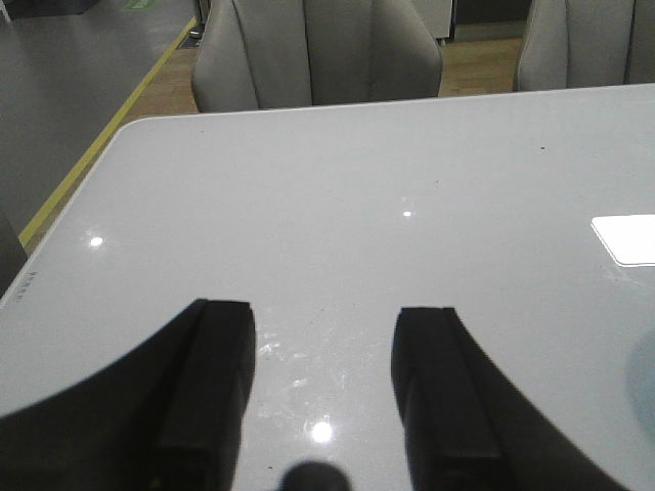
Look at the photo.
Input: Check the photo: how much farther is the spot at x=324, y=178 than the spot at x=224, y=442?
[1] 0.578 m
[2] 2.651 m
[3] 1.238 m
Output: 1
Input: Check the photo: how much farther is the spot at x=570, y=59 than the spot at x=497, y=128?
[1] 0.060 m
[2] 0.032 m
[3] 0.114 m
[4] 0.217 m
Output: 4
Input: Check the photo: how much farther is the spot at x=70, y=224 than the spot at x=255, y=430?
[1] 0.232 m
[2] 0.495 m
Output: 1
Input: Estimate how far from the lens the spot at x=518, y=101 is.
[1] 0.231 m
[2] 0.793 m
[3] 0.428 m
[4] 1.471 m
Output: 2
